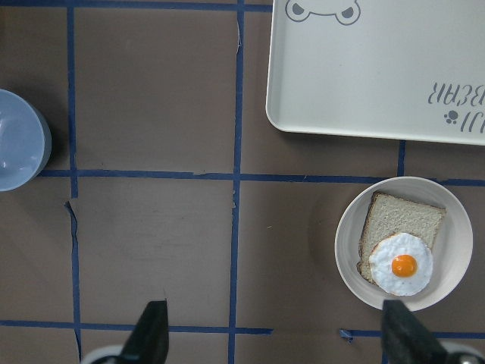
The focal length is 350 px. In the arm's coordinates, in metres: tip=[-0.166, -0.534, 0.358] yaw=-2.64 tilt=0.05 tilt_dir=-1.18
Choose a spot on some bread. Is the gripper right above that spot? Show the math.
Bread: pixel (391, 214)
Where the gripper would land: (253, 207)
Gap right in the picture ≈ 0.195 m
Gap up in the picture ≈ -0.012 m
Picture right, in the arm's axes = (cos(yaw), sin(yaw)) = (cos(-2.64), sin(-2.64)) = (-0.877, -0.481)
Picture up, in the arm's axes = (-sin(yaw), cos(yaw)) = (0.481, -0.877)
Move = gap right × picture right + gap up × picture up = 0.195 × (-0.877, -0.481) + (-0.012) × (0.481, -0.877) = (-0.177, -0.083) m
New position = tip + move = (-0.166, -0.534) + (-0.177, -0.083) = (-0.343, -0.617) m
Length of the move = √((-0.177)² + (-0.083)²) = 0.195 m
Lined up (within 0.02 m)? 0.195 ≥ 0.02, so no
